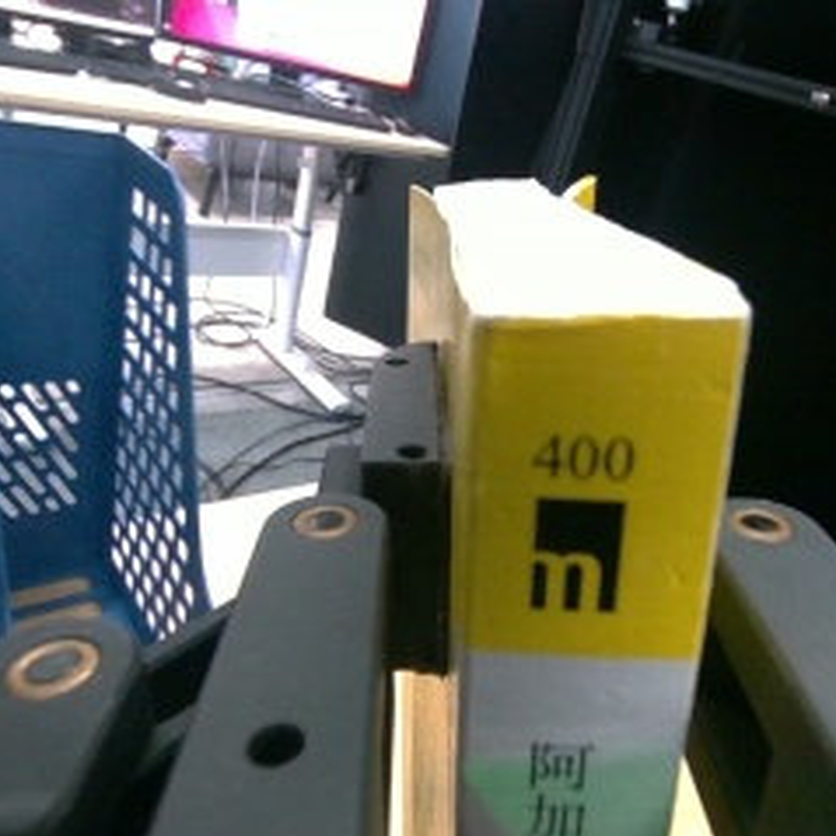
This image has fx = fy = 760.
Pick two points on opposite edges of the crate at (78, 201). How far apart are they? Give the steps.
True span ≈ 27.5 cm
Edge pixels: (58, 131), (131, 623)
Span in the image = √((131 - 58)² + (623 - 131)²) = 497 px
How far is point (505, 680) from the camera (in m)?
0.066
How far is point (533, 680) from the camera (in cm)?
6.6
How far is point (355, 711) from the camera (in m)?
0.054
